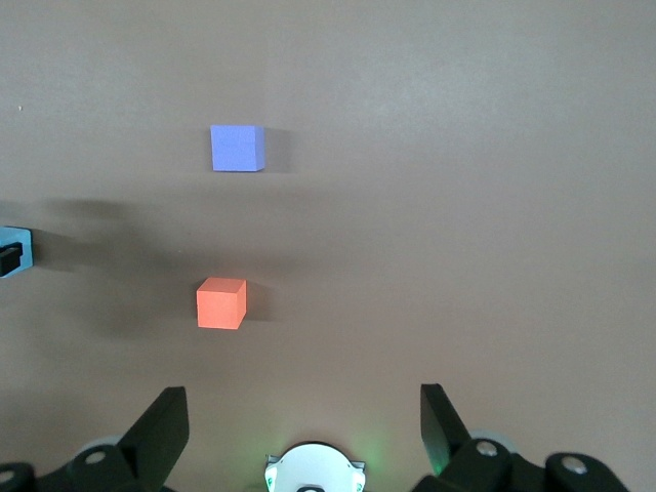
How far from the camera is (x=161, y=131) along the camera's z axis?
1.918 ft

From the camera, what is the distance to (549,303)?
629 mm

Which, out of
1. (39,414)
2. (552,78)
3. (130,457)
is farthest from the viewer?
(39,414)

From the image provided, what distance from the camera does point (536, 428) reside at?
69.5cm

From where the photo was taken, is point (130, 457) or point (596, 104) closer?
point (130, 457)

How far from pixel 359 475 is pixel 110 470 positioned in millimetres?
736

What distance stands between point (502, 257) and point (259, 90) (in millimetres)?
441

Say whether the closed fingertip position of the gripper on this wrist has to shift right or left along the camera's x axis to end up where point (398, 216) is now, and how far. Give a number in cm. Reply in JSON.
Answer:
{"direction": "right", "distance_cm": 11.3}

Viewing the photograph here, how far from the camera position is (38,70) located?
0.568m

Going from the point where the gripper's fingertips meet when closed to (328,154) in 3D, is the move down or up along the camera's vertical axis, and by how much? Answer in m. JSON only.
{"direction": "up", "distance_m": 0.197}

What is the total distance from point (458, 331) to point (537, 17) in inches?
18.30

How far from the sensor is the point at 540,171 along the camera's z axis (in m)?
0.573

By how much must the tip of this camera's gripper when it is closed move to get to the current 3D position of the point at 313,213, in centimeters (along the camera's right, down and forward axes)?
(-1.6, -11.2, 44.4)

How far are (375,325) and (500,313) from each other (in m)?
0.202

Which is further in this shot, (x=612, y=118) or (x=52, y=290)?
(x=52, y=290)

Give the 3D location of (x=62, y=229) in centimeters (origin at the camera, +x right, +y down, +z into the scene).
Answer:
(-43.4, -3.0, 63.5)

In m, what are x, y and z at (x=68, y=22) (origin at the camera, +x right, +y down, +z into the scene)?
(-0.366, -0.315, 0.548)

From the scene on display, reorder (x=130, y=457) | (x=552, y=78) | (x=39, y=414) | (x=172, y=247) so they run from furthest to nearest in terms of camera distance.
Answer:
(x=39, y=414), (x=172, y=247), (x=552, y=78), (x=130, y=457)

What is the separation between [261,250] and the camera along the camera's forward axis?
0.629 metres

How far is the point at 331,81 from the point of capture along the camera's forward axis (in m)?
0.553

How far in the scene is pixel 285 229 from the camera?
617 mm

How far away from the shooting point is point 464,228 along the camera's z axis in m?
0.602

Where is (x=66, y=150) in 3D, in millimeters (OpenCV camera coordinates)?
(-403, -149, 599)

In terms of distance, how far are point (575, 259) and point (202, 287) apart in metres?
0.576

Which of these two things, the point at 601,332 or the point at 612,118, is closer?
the point at 612,118

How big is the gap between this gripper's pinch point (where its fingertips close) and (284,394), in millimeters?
578
